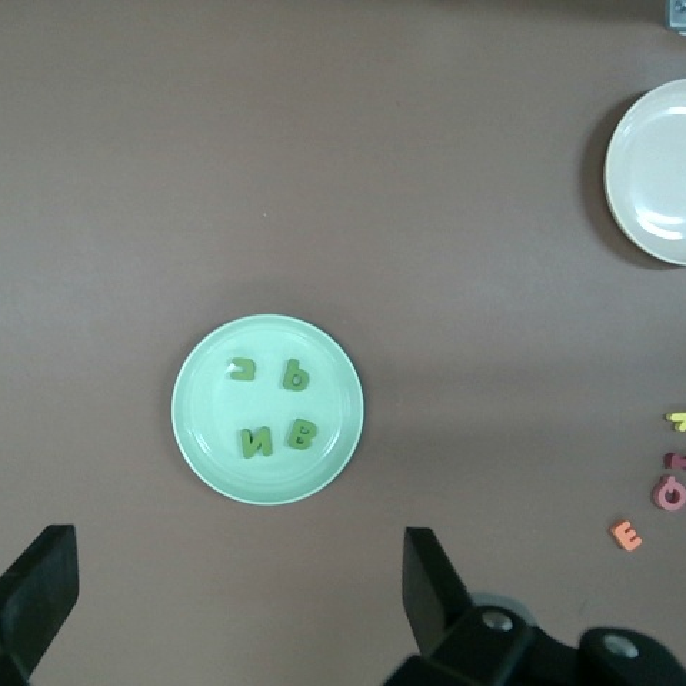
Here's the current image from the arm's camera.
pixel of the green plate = (x=197, y=430)
